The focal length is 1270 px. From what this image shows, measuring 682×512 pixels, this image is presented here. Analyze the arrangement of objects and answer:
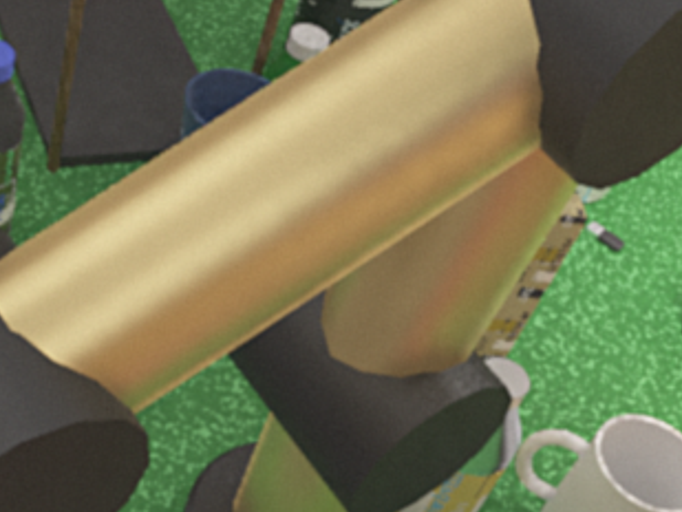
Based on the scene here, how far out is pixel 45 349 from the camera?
0.458m

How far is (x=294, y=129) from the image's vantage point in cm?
48.1

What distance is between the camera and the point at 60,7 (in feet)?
3.703

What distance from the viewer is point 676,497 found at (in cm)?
86.4

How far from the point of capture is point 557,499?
2.840 ft
